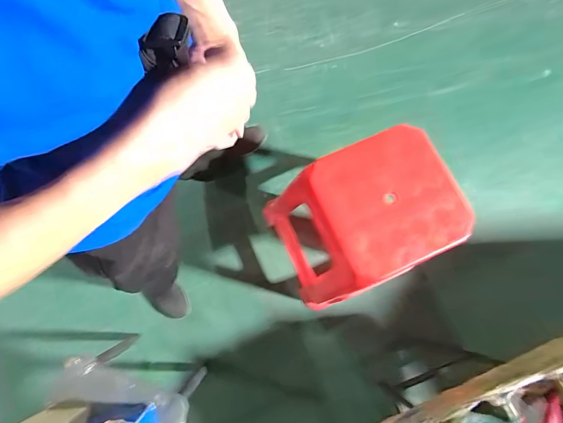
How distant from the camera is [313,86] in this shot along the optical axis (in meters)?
1.36

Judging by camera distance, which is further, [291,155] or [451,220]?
[291,155]

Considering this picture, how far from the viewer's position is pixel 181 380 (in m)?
1.09

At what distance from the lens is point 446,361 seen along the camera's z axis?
1146 mm

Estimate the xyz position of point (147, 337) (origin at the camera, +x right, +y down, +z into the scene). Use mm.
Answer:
(-438, 413, 1123)

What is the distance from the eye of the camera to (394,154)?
0.85 m

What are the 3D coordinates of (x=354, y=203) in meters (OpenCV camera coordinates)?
(0.160, -0.018, 0.804)

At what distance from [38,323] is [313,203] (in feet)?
3.56

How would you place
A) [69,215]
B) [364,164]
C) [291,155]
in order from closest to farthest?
[69,215], [364,164], [291,155]

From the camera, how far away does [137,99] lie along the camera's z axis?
10.23 inches

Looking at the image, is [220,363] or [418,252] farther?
[220,363]

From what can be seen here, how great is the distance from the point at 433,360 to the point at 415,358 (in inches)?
1.98

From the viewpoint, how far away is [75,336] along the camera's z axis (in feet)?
3.90

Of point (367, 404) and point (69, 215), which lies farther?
point (367, 404)

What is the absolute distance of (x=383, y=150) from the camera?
851 millimetres

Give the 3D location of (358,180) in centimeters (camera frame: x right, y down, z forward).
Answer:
(17.2, -7.0, 82.5)

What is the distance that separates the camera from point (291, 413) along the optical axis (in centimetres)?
114.7

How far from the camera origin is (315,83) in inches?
53.53

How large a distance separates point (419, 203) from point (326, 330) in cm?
61.3

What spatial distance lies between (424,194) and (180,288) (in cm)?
76.8

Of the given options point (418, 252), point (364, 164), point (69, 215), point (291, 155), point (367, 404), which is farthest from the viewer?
point (291, 155)

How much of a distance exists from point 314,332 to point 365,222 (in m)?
0.58

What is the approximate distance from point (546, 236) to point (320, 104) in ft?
5.55
